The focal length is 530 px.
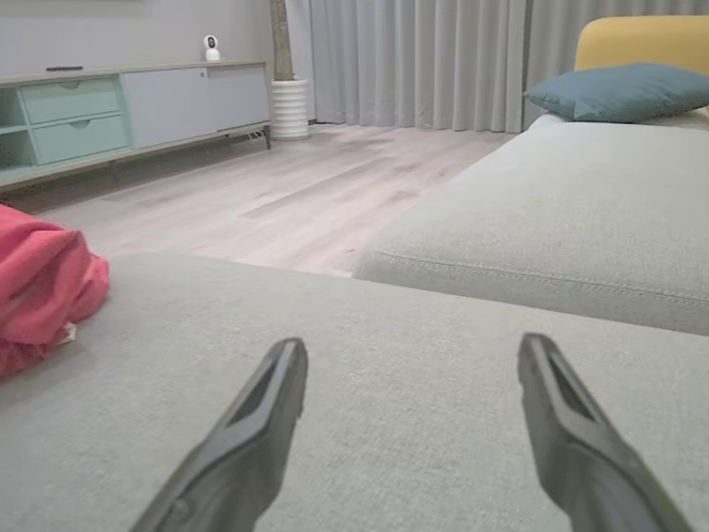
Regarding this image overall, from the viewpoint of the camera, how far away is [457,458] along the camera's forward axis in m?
0.240

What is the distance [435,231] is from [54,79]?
2.051 metres

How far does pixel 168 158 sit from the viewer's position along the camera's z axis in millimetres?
3161

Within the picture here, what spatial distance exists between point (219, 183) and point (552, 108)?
1534 mm

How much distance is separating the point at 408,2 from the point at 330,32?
2.130 ft

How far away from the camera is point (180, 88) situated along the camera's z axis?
267.2 centimetres

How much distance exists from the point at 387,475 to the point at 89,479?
0.145 metres

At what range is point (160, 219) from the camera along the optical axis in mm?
2016

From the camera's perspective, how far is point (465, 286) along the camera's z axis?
596 millimetres

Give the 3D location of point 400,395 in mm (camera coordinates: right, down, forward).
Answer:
(26, 73, 292)

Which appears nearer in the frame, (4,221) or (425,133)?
(4,221)

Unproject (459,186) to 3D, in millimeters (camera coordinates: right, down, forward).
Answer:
(168, -126, 835)

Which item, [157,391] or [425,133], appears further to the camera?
[425,133]

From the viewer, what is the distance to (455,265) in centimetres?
60.9

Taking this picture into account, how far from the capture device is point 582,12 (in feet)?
10.586

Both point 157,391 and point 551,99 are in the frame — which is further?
point 551,99

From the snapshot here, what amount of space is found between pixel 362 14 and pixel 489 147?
1536 mm

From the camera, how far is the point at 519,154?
3.355 feet

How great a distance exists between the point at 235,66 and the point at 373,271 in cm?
262.3

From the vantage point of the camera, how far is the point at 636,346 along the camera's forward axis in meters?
0.338

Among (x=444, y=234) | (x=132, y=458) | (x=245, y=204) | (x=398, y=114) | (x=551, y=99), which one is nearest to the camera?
(x=132, y=458)

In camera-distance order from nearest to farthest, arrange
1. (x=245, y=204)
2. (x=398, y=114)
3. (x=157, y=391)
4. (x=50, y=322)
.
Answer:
(x=157, y=391), (x=50, y=322), (x=245, y=204), (x=398, y=114)

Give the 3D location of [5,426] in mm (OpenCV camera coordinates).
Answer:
(-196, 91, 305)
